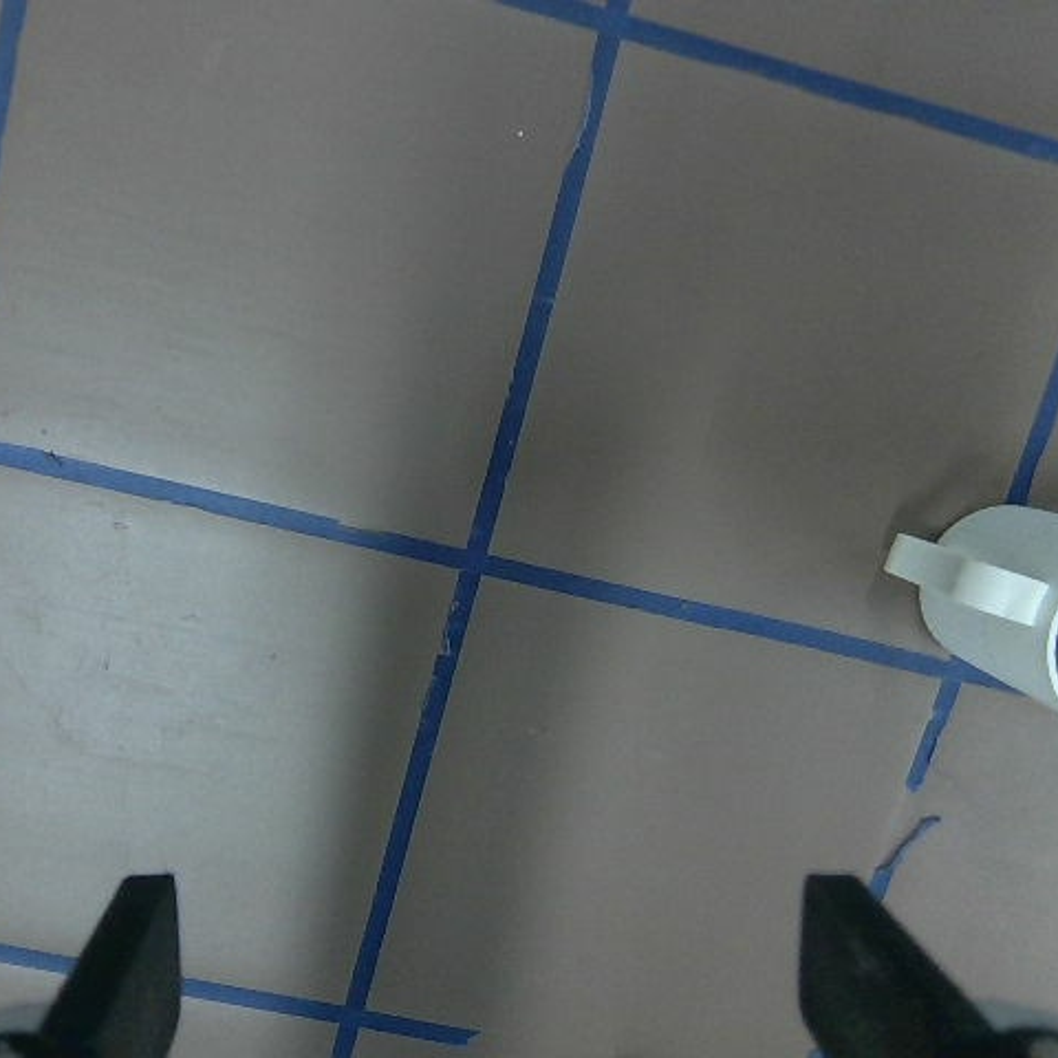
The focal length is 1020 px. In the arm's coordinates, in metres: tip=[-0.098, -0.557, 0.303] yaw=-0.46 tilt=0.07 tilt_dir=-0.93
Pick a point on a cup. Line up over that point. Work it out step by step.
Cup: pixel (1010, 585)
Spot straight below the gripper: (391, 561)
Error right in the image ≈ 0.237 m
Error up in the image ≈ -0.003 m
Image right, in the arm's axes = (cos(yaw), sin(yaw)) = (cos(-0.46), sin(-0.46)) = (0.896, -0.444)
Image up, in the arm's axes = (-sin(yaw), cos(yaw)) = (0.444, 0.896)
Move = error right * image right + error up * image up = 0.237 * (0.896, -0.444) + (-0.003) * (0.444, 0.896) = (0.211, -0.108) m
Goal = tip + move = (-0.098, -0.557) + (0.211, -0.108) = (0.113, -0.665) m
Length of the move = sqrt(0.211^2 + (-0.108)^2) = 0.237 m
Lined up to begin with (within 0.02 m)? 0.237 >= 0.02, so no
